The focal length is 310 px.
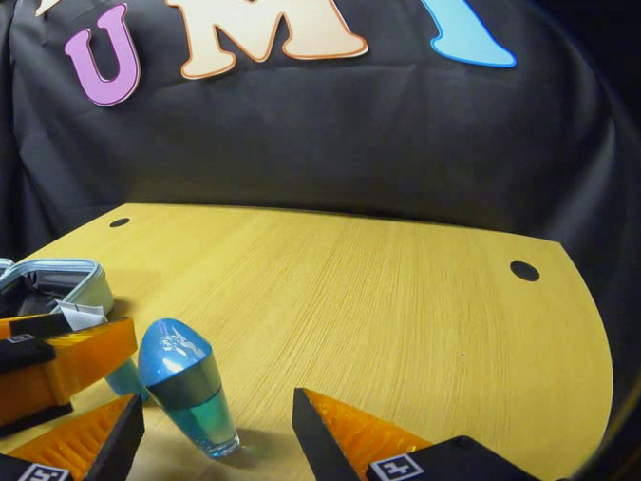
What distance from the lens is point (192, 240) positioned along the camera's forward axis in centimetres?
53.2

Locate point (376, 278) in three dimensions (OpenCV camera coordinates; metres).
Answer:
(0.077, 0.054, 0.408)

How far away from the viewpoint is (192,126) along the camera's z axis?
579 millimetres

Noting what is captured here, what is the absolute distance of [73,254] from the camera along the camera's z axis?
0.501m

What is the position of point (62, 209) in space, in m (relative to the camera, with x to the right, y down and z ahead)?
(-0.873, -0.156, 0.784)

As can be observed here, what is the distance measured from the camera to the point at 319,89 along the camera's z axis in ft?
1.635

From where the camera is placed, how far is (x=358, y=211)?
24.15 inches

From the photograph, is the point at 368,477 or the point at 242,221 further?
the point at 242,221

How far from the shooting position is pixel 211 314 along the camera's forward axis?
34.0 cm

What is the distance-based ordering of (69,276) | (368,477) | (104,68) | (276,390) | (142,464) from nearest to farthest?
(368,477) → (142,464) → (276,390) → (69,276) → (104,68)

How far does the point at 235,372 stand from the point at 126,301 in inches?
8.74

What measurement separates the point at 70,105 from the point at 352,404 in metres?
0.994

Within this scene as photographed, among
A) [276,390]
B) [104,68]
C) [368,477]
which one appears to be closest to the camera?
[368,477]

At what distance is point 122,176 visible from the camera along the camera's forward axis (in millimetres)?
681

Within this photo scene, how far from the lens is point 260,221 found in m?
0.593

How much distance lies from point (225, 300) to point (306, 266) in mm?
130

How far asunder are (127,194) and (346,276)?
0.660 metres

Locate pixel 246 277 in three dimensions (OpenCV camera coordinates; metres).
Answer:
(-0.103, 0.058, 0.417)

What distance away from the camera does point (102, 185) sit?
2.340 feet

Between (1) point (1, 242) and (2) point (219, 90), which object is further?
(1) point (1, 242)

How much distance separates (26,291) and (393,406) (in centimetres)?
56.3

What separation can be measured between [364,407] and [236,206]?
0.561m
